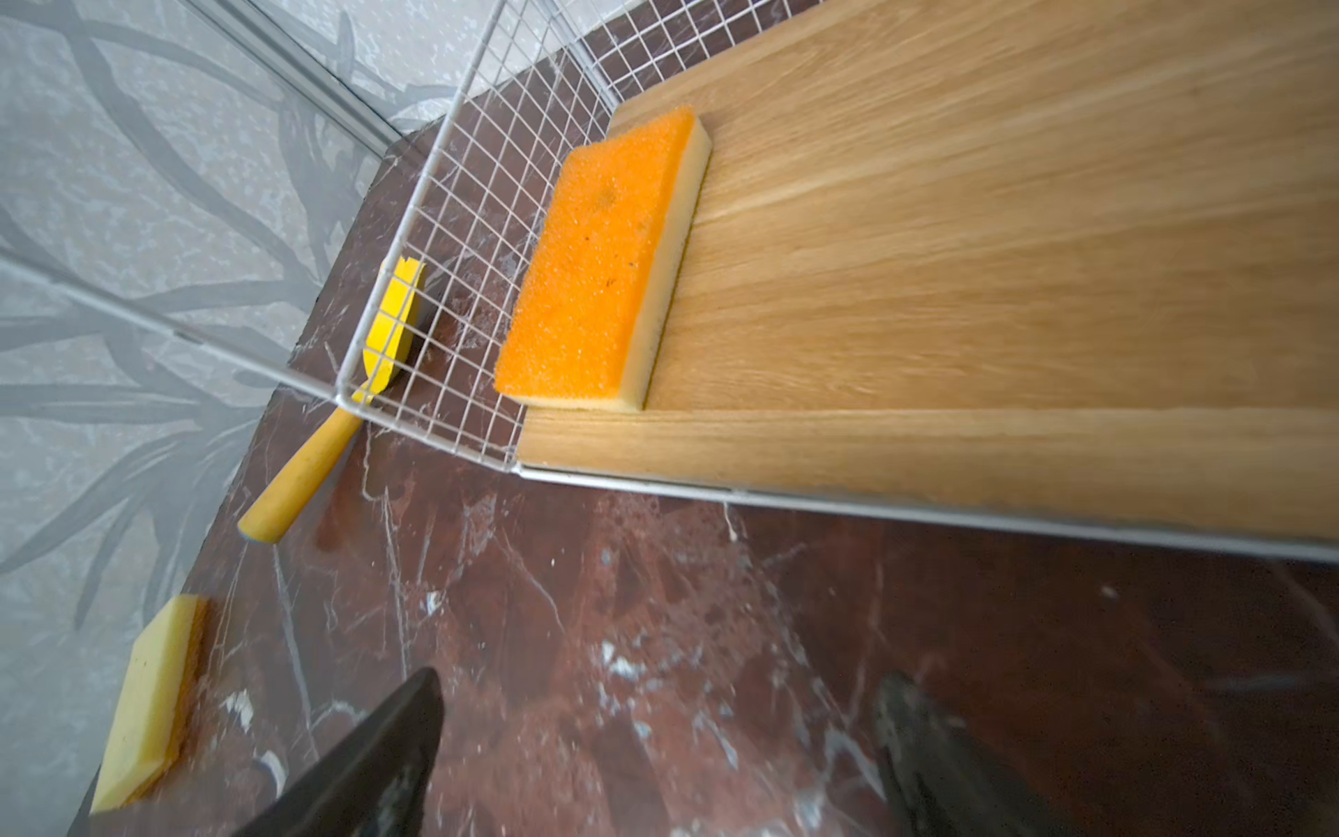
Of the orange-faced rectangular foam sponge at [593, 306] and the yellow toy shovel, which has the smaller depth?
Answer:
The orange-faced rectangular foam sponge.
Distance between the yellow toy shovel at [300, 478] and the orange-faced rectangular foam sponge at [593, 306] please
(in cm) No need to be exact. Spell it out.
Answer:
Twenty-six centimetres.
